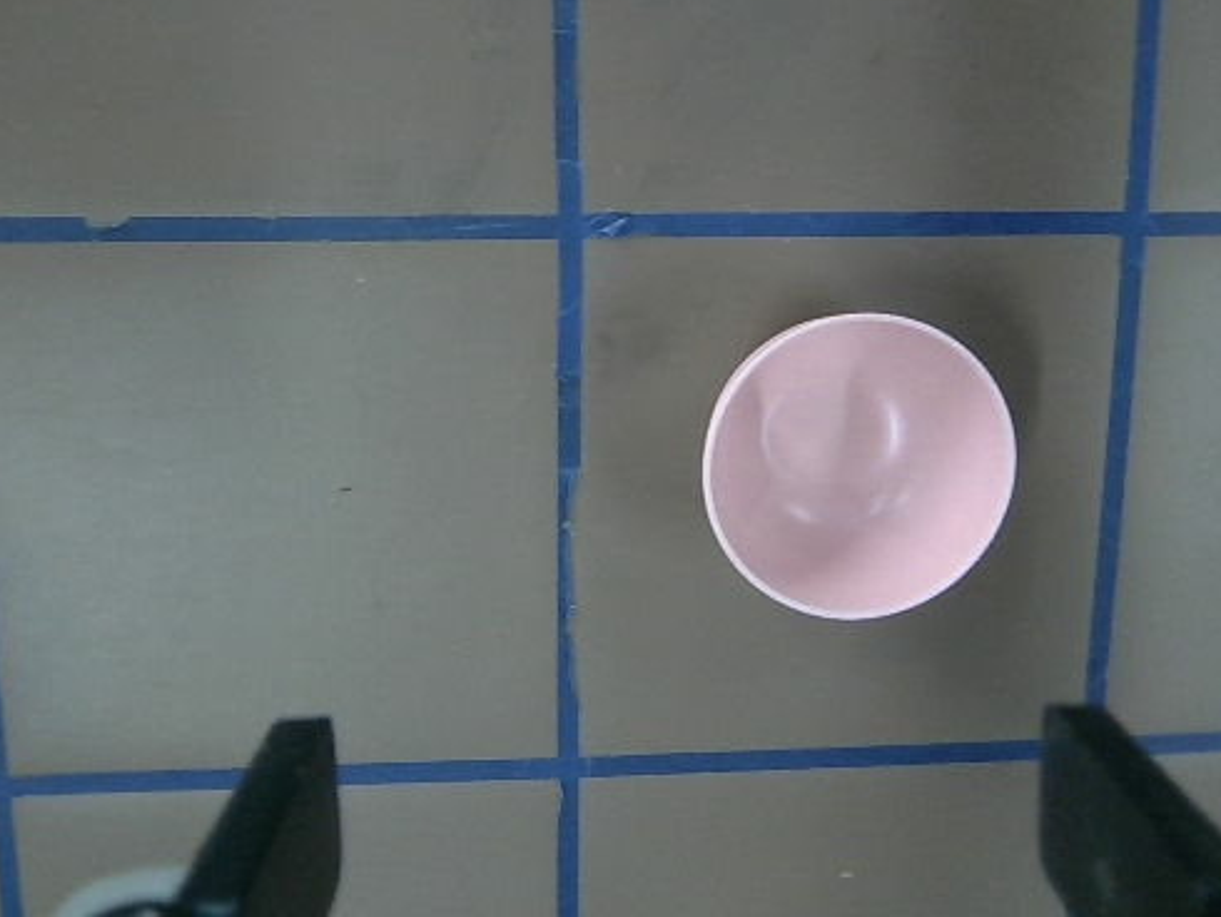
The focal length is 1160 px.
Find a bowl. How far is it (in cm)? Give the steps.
Pixel: (858, 462)
Opposite edges: (859, 315), (859, 616)
Apparent size = 616 - 315 = 301 px
Actual size: about 11.6 cm
Distance = focal length * actual size / apparent size = 1160 * 11.6 / 301 = 44.7 cm
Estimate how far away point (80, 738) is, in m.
0.485
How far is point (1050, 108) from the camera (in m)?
0.466
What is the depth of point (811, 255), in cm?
47.1
